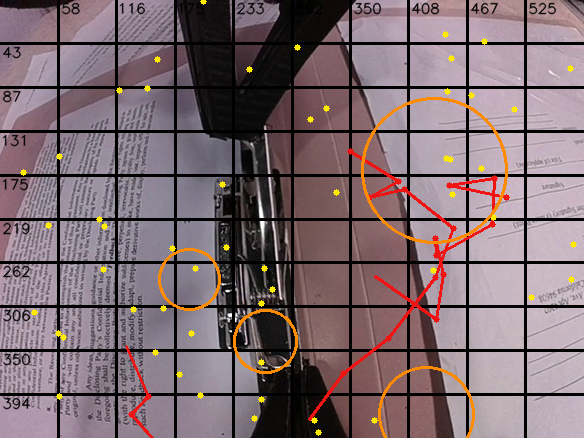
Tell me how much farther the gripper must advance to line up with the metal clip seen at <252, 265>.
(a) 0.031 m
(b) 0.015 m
(a)
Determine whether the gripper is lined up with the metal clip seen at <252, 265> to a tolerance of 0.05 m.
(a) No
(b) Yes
(b)
